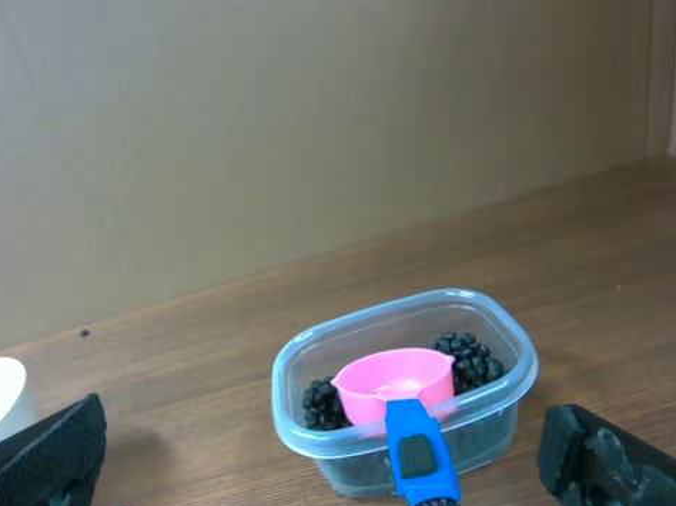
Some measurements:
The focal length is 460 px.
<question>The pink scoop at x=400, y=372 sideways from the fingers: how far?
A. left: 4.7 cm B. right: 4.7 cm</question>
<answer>B</answer>
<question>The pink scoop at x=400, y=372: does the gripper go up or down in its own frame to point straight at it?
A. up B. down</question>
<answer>B</answer>
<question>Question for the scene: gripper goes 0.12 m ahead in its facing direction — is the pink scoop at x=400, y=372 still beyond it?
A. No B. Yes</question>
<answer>B</answer>
